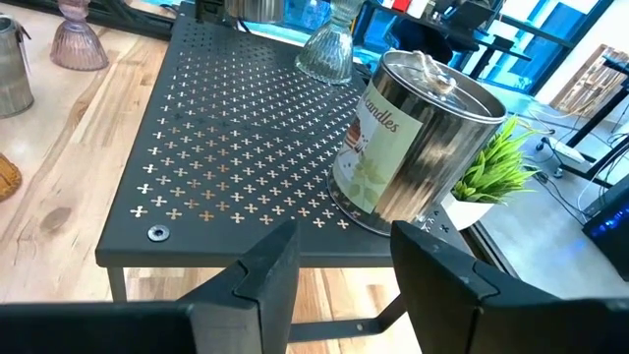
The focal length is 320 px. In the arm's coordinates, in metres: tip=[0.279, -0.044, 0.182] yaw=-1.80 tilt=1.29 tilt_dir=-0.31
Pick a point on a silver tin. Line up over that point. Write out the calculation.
Silver tin: pixel (459, 116)
Going straight down, the gripper lands at: (304, 320)
Gap right in the image ≈ 0.049 m
Gap up in the image ≈ 0.062 m
Image right, in the arm's axes = (cos(yaw), sin(yaw)) = (cos(-1.80), sin(-1.80)) = (-0.227, -0.974)
Image up, in the arm's axes = (-sin(yaw), cos(yaw)) = (0.974, -0.227)
Move = gap right × image right + gap up × image up = 0.049 × (-0.227, -0.974) + 0.062 × (0.974, -0.227) = (0.049, -0.062) m
Target = tip + move = (0.279, -0.044) + (0.049, -0.062) = (0.328, -0.106) m
Length of the move = √(0.049² + (-0.062)²) = 0.079 m
Already lined up (within 0.02 m)? 0.079 ≥ 0.02, so no
